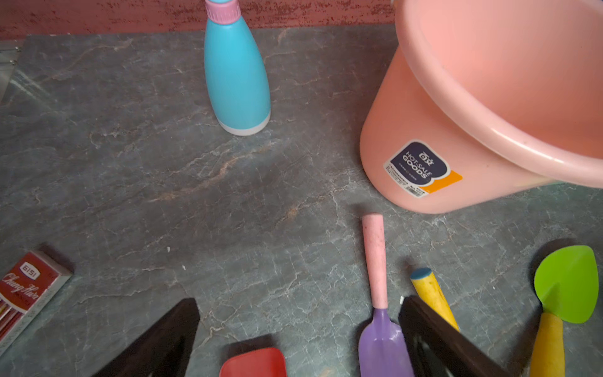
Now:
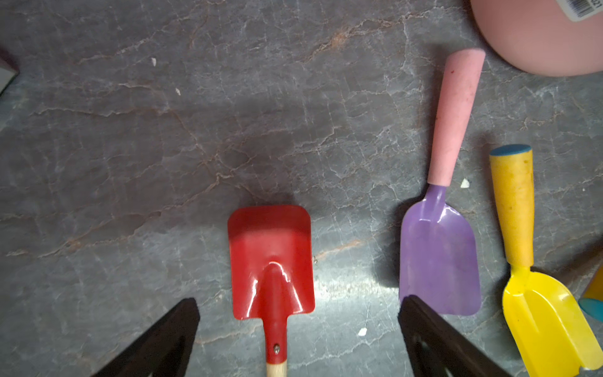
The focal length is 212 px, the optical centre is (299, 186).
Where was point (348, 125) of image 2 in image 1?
[306, 270]
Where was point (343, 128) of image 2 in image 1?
[303, 272]
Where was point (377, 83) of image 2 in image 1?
[322, 236]
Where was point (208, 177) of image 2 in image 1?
[203, 332]
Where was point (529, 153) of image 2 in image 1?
[431, 275]
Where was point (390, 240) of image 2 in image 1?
[355, 364]
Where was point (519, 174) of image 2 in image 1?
[431, 292]
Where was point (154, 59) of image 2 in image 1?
[168, 248]
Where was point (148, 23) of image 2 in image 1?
[167, 224]
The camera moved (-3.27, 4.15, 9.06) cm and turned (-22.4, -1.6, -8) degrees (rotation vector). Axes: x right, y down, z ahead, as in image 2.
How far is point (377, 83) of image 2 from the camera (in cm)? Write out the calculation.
Same point in image 1: (322, 236)
Lens distortion: small, but non-square pixels can throw off triangulation
Depth by eye ≈ 18.9 cm
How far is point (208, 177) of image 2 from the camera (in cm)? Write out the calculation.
Same point in image 1: (203, 332)
Lens distortion: small, but non-square pixels can throw off triangulation
Depth by eye ≈ 17.9 cm
